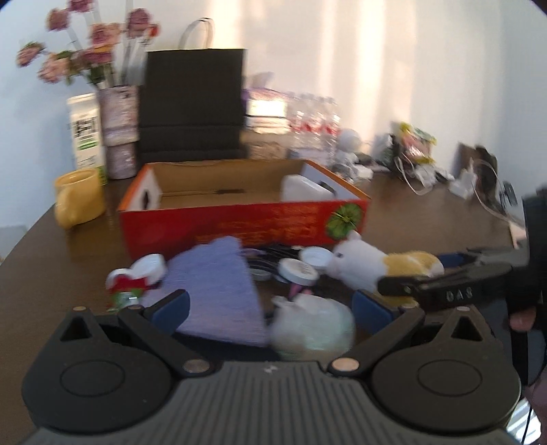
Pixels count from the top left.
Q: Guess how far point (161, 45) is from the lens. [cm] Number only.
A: 52.8
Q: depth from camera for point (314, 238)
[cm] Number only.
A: 34.6
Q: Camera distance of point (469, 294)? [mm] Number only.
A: 145
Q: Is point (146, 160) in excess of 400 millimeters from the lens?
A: Yes.
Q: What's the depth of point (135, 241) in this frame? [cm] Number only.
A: 27.2
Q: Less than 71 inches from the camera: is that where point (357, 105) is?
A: Yes.
